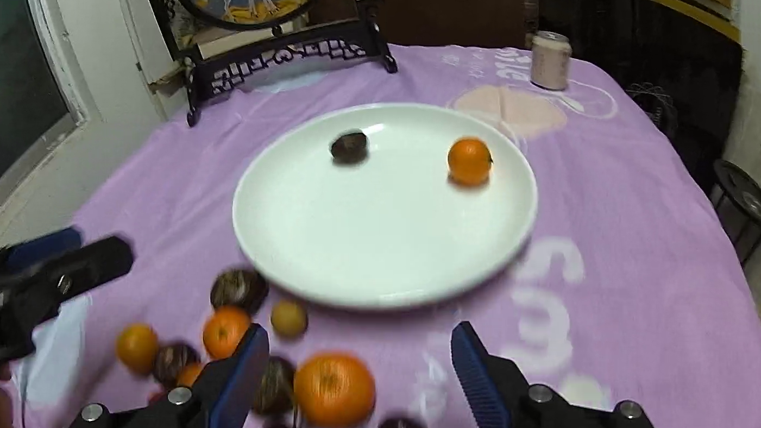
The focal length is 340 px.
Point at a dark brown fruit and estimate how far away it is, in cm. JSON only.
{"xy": [349, 148], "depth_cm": 31.7}
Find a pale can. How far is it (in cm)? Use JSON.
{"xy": [550, 61], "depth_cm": 39.8}
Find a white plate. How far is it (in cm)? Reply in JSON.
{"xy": [313, 225], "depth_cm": 28.1}
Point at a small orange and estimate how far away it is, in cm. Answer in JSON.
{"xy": [469, 161], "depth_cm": 27.0}
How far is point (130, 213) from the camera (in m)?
0.354
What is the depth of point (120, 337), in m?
0.197
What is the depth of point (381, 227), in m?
0.269
